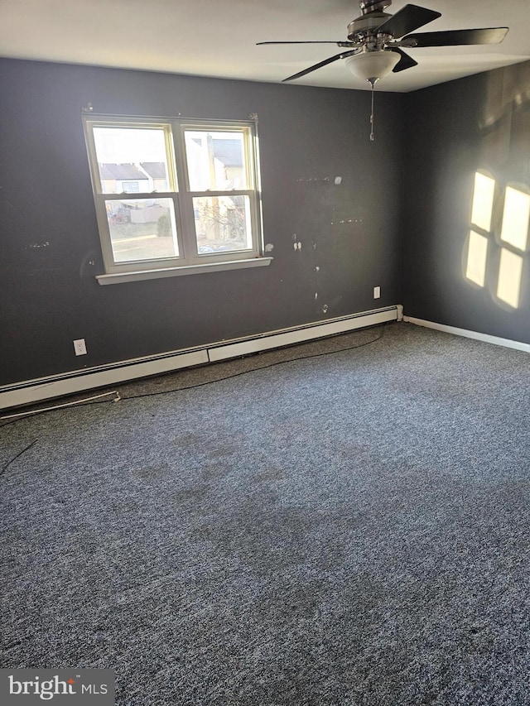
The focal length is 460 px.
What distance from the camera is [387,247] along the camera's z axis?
5023 mm

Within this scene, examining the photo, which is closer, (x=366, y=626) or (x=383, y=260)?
(x=366, y=626)

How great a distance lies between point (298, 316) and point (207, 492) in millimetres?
2596

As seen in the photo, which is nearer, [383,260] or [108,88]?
[108,88]

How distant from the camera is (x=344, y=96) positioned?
14.3ft

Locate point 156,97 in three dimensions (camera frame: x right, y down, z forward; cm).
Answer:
(-81, -193, 348)

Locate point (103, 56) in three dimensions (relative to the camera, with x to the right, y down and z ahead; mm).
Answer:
(-1044, -1921, 2992)

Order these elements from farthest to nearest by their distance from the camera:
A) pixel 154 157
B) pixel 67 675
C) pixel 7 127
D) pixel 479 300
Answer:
pixel 479 300 > pixel 154 157 > pixel 7 127 > pixel 67 675

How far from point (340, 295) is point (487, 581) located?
3.43m

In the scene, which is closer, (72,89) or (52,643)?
(52,643)

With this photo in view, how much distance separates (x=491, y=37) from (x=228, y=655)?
107 inches

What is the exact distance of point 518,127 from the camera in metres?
3.80

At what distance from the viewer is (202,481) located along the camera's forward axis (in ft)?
7.94

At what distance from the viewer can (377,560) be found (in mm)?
1830

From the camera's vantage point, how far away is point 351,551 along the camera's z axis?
1.89 m

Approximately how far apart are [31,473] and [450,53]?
12.7 ft

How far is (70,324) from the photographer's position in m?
3.52

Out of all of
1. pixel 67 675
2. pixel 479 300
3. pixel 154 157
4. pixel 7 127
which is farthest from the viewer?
pixel 479 300

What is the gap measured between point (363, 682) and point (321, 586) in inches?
15.1

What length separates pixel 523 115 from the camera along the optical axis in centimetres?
374

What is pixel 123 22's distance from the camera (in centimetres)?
242

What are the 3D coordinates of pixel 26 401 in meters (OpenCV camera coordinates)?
(-1.76, 0.36, 3.42)

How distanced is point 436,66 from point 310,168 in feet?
4.14
